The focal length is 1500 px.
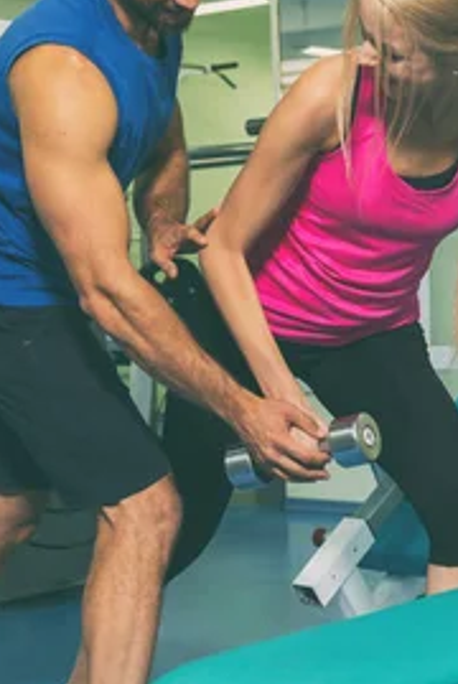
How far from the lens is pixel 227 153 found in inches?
140

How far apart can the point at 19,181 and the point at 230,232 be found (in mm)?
352

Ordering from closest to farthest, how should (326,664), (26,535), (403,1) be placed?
(326,664) → (403,1) → (26,535)

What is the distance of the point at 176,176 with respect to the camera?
2543mm

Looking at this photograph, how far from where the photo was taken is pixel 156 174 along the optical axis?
8.34ft

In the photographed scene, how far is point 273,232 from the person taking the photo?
7.48 feet

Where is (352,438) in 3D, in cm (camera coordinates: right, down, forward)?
(17, 13, 201)

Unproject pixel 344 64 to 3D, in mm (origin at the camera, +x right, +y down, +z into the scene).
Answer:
(156, -374, 2026)

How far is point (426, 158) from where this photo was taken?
83.1 inches

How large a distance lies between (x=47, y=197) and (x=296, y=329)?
18.4 inches

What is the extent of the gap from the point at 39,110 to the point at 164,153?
1.69 ft

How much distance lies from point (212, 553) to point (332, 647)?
11.3 ft

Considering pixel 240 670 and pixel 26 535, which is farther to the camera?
pixel 26 535

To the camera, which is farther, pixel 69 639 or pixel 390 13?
pixel 69 639

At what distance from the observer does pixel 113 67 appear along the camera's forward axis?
7.07 feet

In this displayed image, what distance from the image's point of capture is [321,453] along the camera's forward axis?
189 centimetres

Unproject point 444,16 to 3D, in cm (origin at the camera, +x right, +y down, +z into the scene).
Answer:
(27, -41, 186)

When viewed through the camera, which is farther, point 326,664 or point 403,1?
point 403,1

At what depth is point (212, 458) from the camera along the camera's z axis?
2415mm

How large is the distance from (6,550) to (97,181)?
2.72 ft

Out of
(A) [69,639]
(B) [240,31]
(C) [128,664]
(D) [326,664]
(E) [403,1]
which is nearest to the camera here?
(D) [326,664]

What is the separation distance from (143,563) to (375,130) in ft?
2.34

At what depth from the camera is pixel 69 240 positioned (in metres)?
2.05
